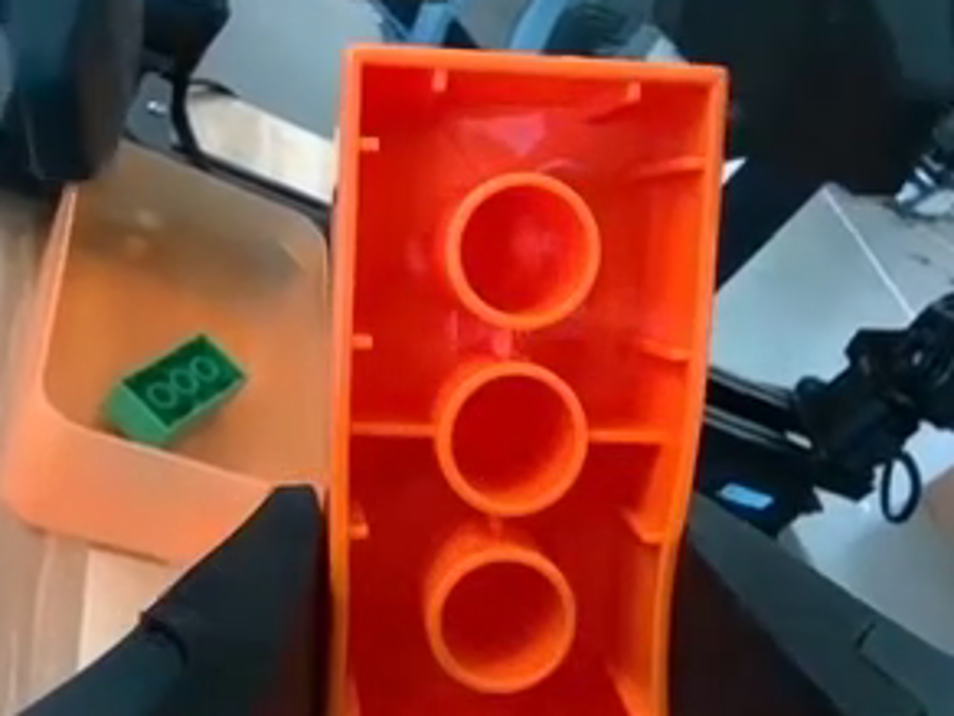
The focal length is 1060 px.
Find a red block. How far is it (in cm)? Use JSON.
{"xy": [508, 426], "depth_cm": 9.4}
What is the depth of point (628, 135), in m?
0.093
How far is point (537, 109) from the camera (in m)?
0.092
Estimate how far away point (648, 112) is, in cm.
9.1
